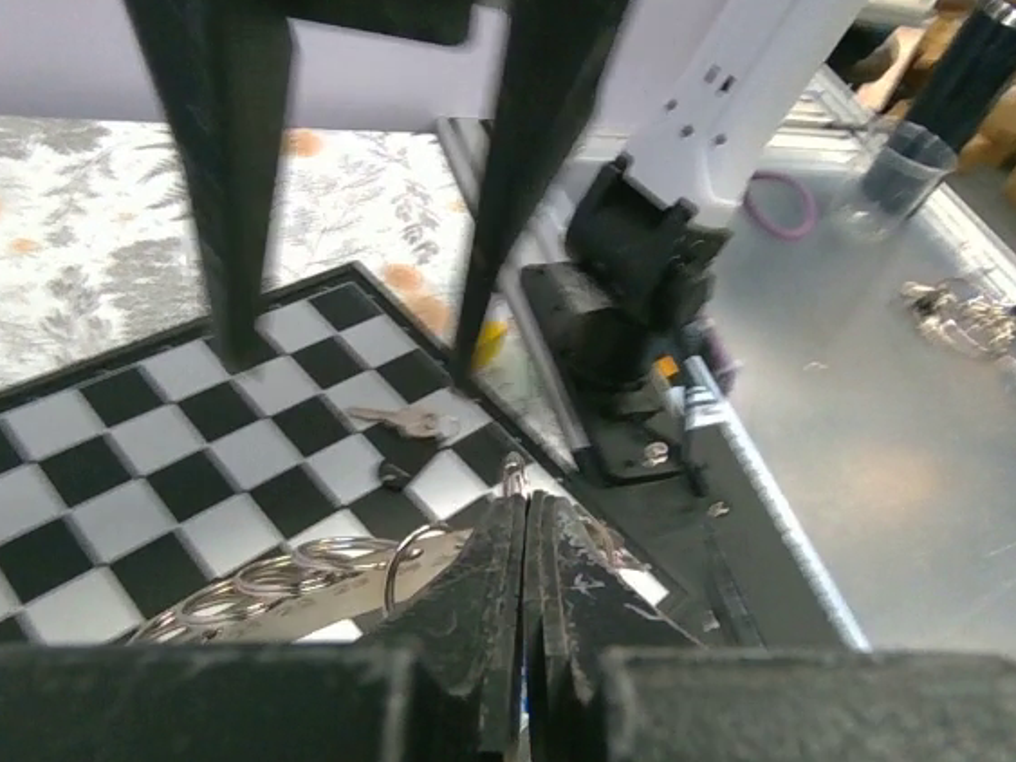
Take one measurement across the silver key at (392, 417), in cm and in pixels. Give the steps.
True span ≈ 5.5 cm
Edges: (355, 408), (448, 431)
Apparent span = sqrt((448 - 355)^2 + (431 - 408)^2) = 96 px
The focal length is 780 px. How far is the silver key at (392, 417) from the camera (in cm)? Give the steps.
Distance from the camera = focal length * true span / apparent span = 780 * 5.5 / 96 = 44.7 cm
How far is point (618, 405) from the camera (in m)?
0.511
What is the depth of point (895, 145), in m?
0.752
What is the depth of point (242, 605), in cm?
35.8
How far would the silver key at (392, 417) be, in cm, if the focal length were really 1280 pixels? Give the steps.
Distance from the camera = focal length * true span / apparent span = 1280 * 5.5 / 96 = 73.3 cm
